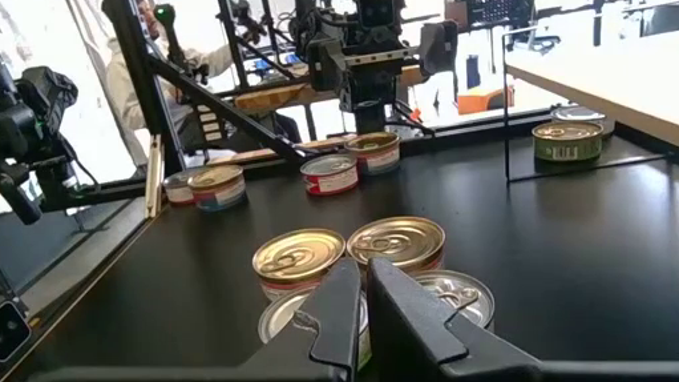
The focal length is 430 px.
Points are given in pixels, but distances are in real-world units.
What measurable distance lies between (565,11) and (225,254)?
12.443 ft

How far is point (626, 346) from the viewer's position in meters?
0.284

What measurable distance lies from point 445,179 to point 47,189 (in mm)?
675

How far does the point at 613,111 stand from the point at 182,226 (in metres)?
0.516

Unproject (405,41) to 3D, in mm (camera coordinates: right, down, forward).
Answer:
(85, -190, 566)

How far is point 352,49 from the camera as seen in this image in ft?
1.833

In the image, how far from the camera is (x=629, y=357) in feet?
0.901

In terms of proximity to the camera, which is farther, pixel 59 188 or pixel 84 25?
pixel 84 25

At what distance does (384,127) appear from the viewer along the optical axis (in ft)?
2.322

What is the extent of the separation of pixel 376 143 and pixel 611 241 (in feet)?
1.200

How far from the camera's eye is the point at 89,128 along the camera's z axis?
2.820 metres

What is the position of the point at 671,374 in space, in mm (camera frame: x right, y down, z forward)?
(28, 16, 37)

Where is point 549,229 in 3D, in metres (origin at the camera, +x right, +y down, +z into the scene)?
(0.204, 0.038, 0.425)

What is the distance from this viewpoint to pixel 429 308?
77 millimetres

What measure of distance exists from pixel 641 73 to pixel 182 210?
58.3cm

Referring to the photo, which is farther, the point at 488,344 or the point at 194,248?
the point at 194,248

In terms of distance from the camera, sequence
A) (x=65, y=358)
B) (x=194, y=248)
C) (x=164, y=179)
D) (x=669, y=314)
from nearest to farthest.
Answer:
(x=669, y=314)
(x=65, y=358)
(x=194, y=248)
(x=164, y=179)

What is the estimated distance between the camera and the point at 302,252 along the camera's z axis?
391 millimetres

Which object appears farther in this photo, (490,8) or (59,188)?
(490,8)

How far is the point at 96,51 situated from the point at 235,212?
9.727ft

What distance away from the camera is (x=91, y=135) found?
2.825 meters

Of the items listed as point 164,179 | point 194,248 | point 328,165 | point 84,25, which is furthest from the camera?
point 84,25

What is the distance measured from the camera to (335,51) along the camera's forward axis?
0.545 metres
